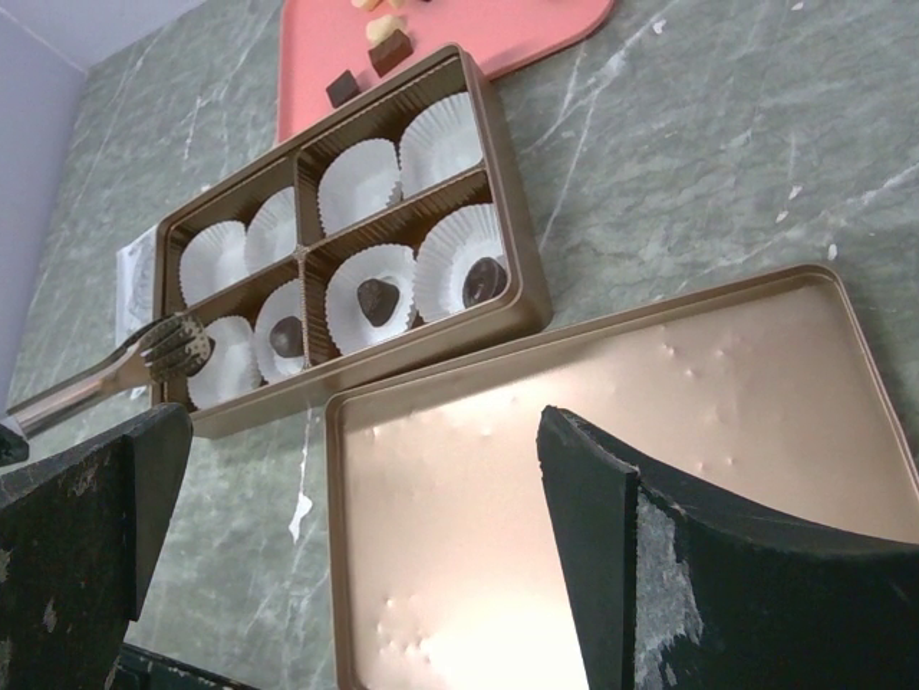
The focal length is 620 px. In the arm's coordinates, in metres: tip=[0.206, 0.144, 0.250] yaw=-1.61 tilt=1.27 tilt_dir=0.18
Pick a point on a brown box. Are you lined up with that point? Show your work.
Brown box: pixel (376, 115)
Where the gripper would land if lowered straight down: (636, 497)
Offset right in the picture ≈ -0.143 m
Offset up in the picture ≈ 0.286 m
Picture right, in the arm's axes = (cos(yaw), sin(yaw)) = (cos(-1.61), sin(-1.61)) = (-0.039, -0.999)
Picture up, in the arm's axes = (-sin(yaw), cos(yaw)) = (0.999, -0.039)
Move = offset right × picture right + offset up × picture up = -0.143 × (-0.039, -0.999) + 0.286 × (0.999, -0.039) = (0.291, 0.132) m
New position = tip + move = (0.206, 0.144) + (0.291, 0.132) = (0.497, 0.276) m
Distance to move = √(0.291² + 0.132²) = 0.320 m
Lined up (within 0.02 m)? 0.320 ≥ 0.02, so no
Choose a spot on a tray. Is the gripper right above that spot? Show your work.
Tray: pixel (722, 374)
Where the gripper would land if lowered straight down: (636, 497)
Offset right in the picture ≈ 0.052 m
Offset up in the picture ≈ 0.060 m
Picture right, in the arm's axes = (cos(yaw), sin(yaw)) = (cos(-1.61), sin(-1.61)) = (-0.039, -0.999)
Picture up, in the arm's axes = (-sin(yaw), cos(yaw)) = (0.999, -0.039)
Move = offset right × picture right + offset up × picture up = 0.052 × (-0.039, -0.999) + 0.060 × (0.999, -0.039) = (0.058, -0.054) m
New position = tip + move = (0.206, 0.144) + (0.058, -0.054) = (0.264, 0.090) m
Distance to move = √(0.058² + (-0.054)²) = 0.079 m
Lined up (within 0.02 m)? 0.079 ≥ 0.02, so no
